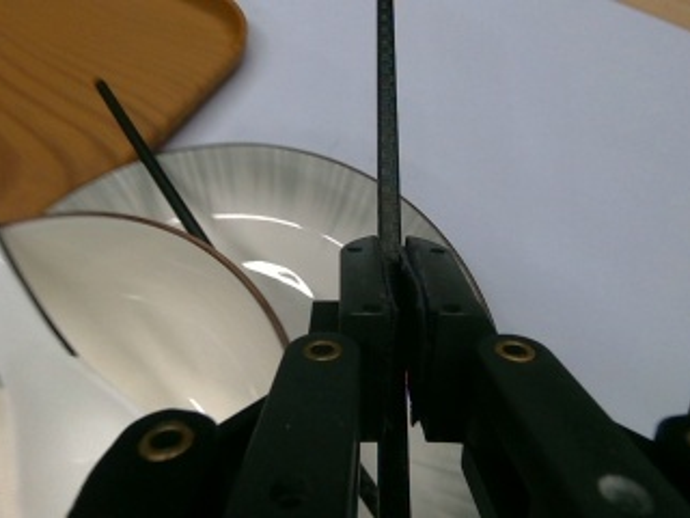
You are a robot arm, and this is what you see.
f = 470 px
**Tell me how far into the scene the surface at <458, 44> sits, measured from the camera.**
248 mm

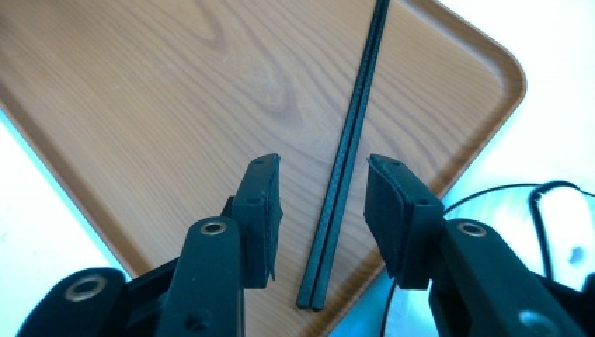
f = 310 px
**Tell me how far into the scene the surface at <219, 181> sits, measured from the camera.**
170 mm

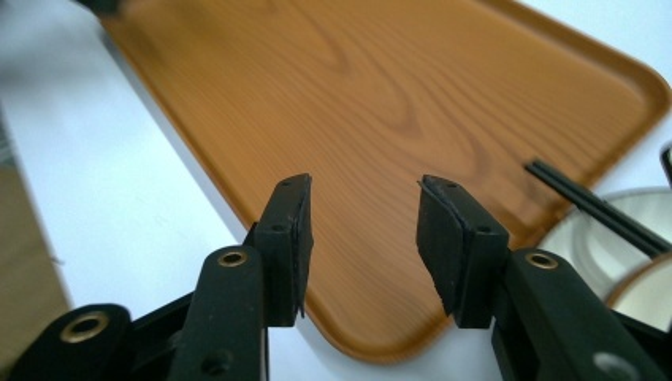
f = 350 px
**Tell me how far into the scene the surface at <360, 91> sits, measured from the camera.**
241 mm

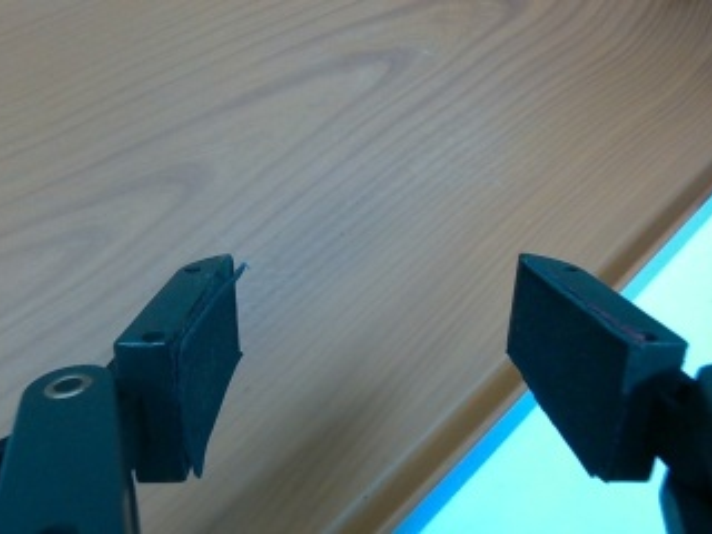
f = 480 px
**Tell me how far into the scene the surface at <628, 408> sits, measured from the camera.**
72 mm

